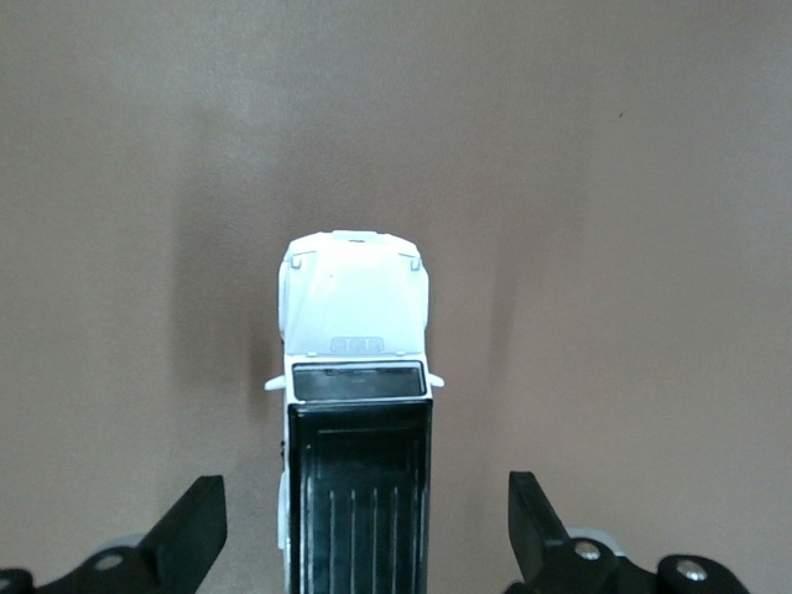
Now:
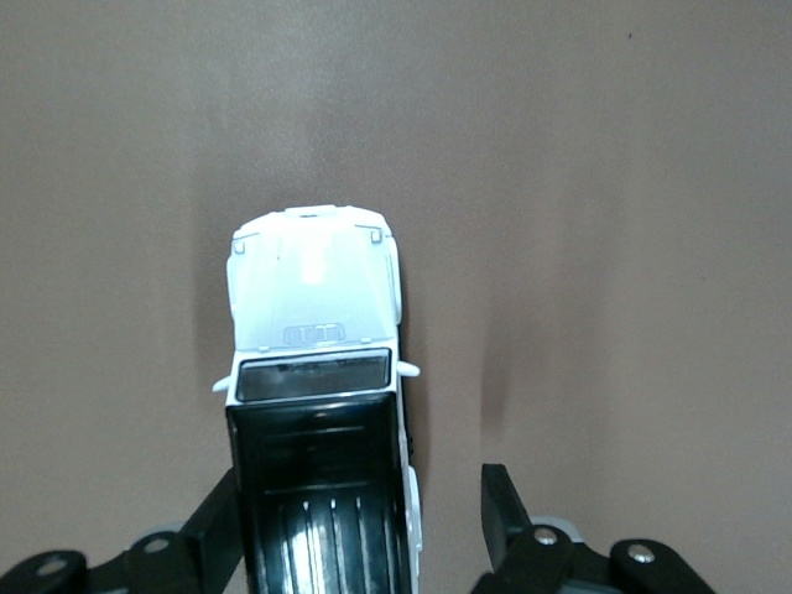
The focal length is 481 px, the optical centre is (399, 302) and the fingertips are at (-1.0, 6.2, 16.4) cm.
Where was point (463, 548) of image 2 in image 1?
[445, 536]
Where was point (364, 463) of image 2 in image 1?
[403, 459]
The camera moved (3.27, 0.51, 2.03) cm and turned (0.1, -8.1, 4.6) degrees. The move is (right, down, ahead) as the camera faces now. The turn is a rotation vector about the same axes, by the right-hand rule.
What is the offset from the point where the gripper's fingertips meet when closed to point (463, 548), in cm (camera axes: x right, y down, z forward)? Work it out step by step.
Match in image 1: (445, 536)
Lens distortion: small
Corrected for the turn = (445, 536) rotated by (-0.1, 8.1, -4.6) degrees = (534, 536)
Shift in x = 534 − 463 = 71 px
Pixels from centre = 534 − 399 = 135 px
Depth = (focal length × move right − pixels from centre × move ahead) / shift = (481 × 3.27 − 135 × 2.03) / 71 = (1572.87 − 274.05) / 71 = 1298.82 / 71 = 18.3 cm
Right of the camera = (x − centre x) × depth / focal length = (463 − 399) × 18.3 / 481 = 2.4 cm
Down from the camera = (y − centre y) × depth / focal length = (548 − 302) × 18.3 / 481 = 9.4 cm
From the fingertips = (right, down, depth) − fingertips = (2.4, 9.4, 18.3) − (-1.0, 6.2, 16.4) = (3.4, 3.2, 1.9) cm
Between the fingers? no
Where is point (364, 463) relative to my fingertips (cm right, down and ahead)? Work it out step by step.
Match in image 1: (403, 459)
Lens distortion: small
Corrected for the turn = (403, 459) rotated by (-0.1, 8.1, -4.6) degrees = (484, 458)
Shift in x = 484 − 364 = 120 px
Pixels from centre = 484 − 399 = 85 px
Depth = (focal length × move right − pixels from centre × move ahead) / shift = (481 × 3.27 − 85 × 2.03) / 120 = (1572.87 − 172.55) / 120 = 1400.32 / 120 = 11.7 cm
Right of the camera = (x − centre x) × depth / focal length = (364 − 399) × 11.7 / 481 = -0.9 cm
Down from the camera = (y − centre y) × depth / focal length = (463 − 302) × 11.7 / 481 = 3.9 cm
From the fingertips = (right, down, depth) − fingertips = (-0.9, 3.9, 11.7) − (-1.0, 6.2, 16.4) = (0.1, -2.3, -4.7) cm
Between the fingers? no
